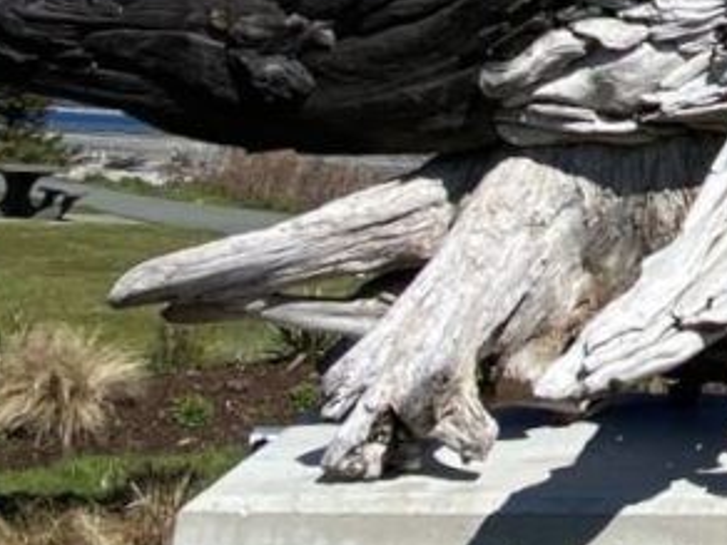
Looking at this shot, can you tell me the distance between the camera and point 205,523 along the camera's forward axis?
4.40m

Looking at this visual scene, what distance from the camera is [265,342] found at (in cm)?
1095

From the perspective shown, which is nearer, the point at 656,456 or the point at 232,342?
the point at 656,456

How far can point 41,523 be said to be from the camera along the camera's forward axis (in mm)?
5304

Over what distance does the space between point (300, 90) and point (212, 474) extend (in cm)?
285

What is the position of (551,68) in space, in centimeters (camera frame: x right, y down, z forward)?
(68, -73, 484)

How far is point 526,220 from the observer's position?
193 inches

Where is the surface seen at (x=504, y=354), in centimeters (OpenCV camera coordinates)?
(50, 28, 486)

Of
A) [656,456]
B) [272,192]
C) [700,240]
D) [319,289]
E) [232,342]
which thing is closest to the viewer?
[700,240]

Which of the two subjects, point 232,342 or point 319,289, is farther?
point 319,289

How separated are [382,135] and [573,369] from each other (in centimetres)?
177

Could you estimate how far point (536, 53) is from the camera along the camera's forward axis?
15.9 feet

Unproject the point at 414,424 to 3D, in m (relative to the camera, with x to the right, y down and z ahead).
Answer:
(0.17, 0.47, 4.44)

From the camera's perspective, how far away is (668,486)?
15.4ft

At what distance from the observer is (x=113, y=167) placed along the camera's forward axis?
3409cm

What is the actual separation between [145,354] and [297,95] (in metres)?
5.14

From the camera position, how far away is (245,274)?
5.11 meters

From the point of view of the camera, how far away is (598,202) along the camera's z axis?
5034 millimetres

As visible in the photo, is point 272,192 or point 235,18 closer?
point 235,18

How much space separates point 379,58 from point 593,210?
3.18ft

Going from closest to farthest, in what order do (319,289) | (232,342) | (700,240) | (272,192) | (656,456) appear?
(700,240)
(656,456)
(232,342)
(319,289)
(272,192)

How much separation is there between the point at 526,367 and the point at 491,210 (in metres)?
0.58

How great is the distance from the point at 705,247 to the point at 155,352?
6138 mm
